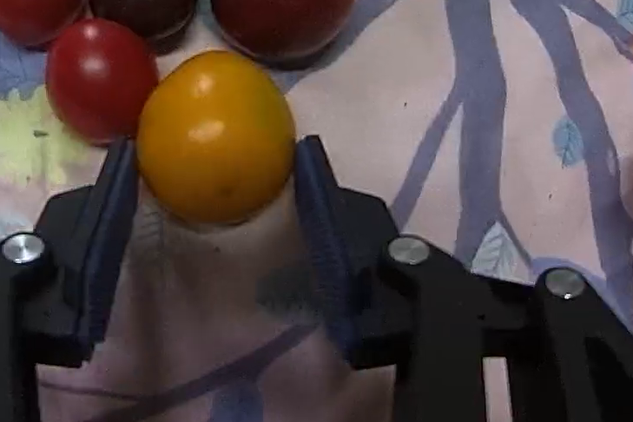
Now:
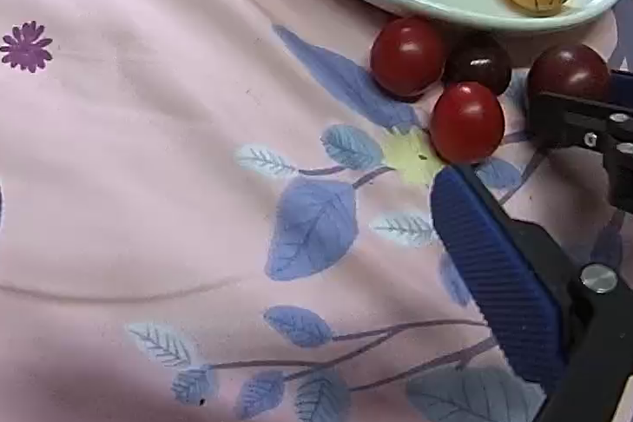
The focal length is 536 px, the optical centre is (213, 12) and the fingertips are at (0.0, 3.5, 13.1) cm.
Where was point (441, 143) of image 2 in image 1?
[57, 112]
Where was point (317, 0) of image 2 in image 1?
out of view
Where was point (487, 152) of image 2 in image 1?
[125, 123]
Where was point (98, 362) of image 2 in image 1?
out of view
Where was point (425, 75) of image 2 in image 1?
[49, 14]
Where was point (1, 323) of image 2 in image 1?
out of view
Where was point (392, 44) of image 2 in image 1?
out of view
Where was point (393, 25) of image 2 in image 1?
out of view
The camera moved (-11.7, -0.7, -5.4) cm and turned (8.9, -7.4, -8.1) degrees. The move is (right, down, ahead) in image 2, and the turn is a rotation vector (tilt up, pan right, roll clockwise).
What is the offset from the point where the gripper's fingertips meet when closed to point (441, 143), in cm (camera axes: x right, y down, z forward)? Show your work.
Same point in image 1: (57, 112)
Lens distortion: too large to triangulate
Estimated depth ~ 18.8 cm
Right of the camera ~ 8.8 cm
Down from the camera ~ 5.0 cm
From the fingertips = (right, down, depth) - fingertips = (8.8, 5.0, 18.8) - (0.0, 3.5, 13.1) = (8.8, 1.5, 5.7) cm
Would the fingertips close on that exact spot? no
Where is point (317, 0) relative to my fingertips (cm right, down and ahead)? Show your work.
Same point in image 1: out of view, so can't triangulate
Estimated depth ~ 25.0 cm
Right of the camera = (x - centre x) * depth / focal length = (317 - 213) * 25.0 / 536 = 4.9 cm
Down from the camera = (y - centre y) * depth / focal length = (0 - 12) * 25.0 / 536 = -0.6 cm
From the fingertips = (right, down, depth) - fingertips = (4.9, -0.6, 25.0) - (0.0, 3.5, 13.1) = (4.9, -4.1, 11.9) cm
Would the fingertips close on that exact spot? no
